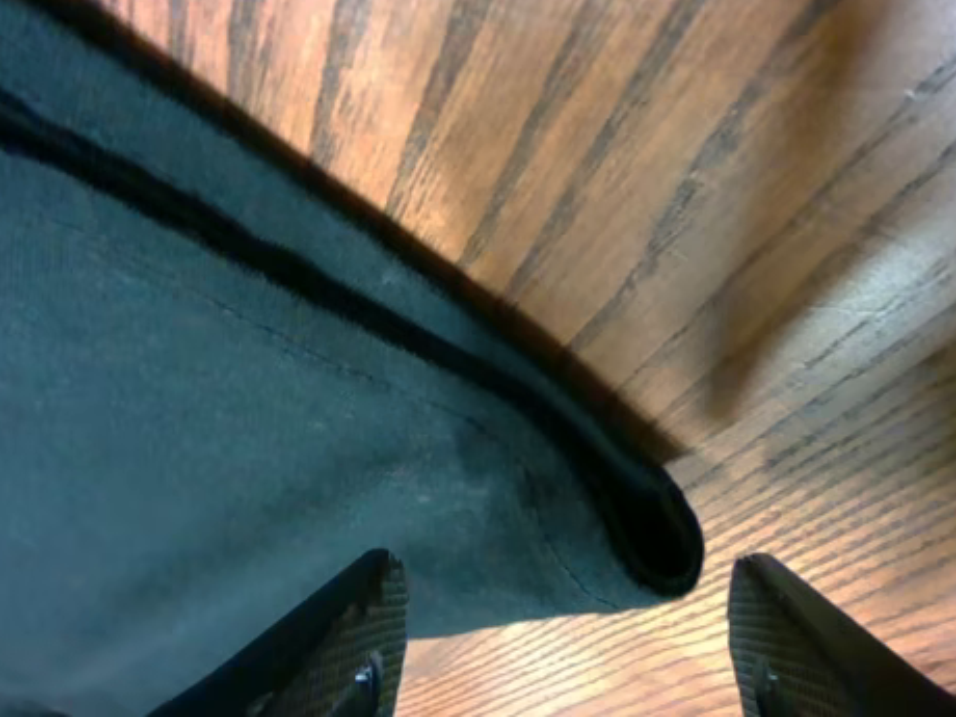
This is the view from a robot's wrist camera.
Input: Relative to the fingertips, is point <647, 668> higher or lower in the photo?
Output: Lower
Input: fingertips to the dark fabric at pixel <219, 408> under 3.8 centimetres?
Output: No
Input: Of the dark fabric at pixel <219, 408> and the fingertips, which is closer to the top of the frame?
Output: The dark fabric at pixel <219, 408>
